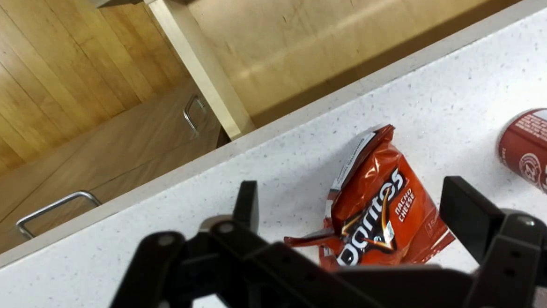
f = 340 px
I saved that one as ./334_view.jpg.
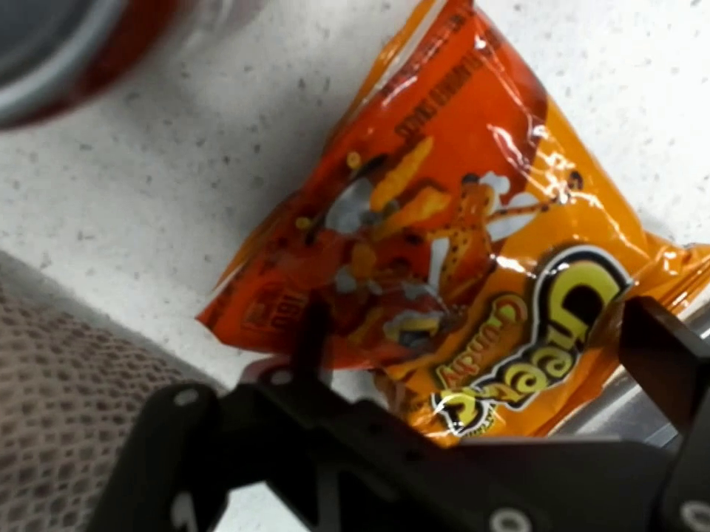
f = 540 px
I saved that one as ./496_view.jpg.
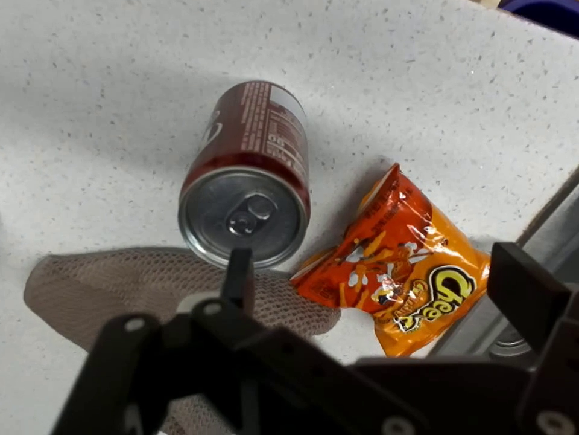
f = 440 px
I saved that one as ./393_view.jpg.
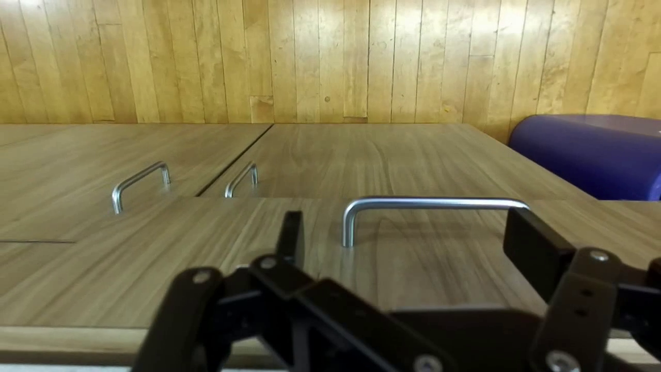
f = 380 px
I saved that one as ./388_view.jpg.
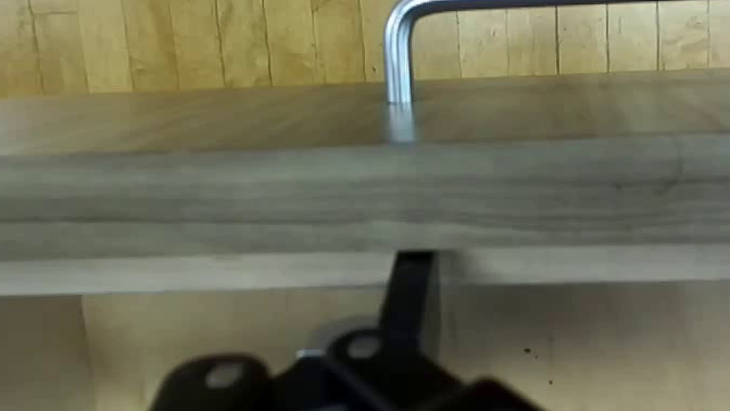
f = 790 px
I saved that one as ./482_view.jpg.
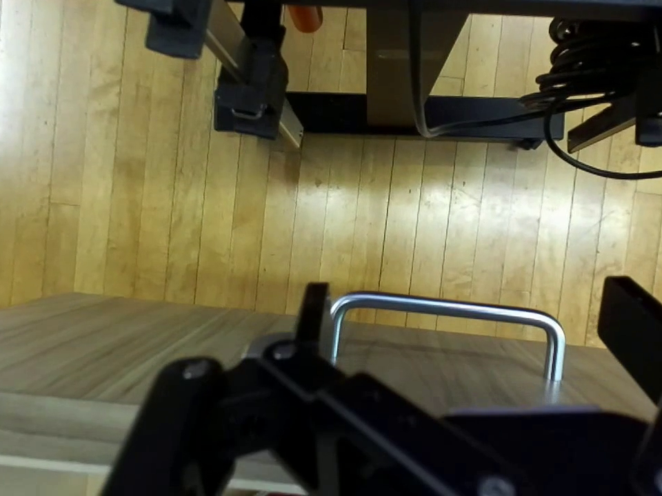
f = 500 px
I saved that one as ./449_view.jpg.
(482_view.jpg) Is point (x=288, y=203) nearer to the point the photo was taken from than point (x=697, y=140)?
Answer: no
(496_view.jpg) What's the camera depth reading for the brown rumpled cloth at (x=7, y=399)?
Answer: 5.5 in
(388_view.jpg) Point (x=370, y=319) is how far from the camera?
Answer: 3.2 in
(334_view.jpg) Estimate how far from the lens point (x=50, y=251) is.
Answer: 12.0 in
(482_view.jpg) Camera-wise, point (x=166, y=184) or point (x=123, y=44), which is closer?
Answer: point (x=166, y=184)
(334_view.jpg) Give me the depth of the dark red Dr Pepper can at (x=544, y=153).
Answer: 9.2 in
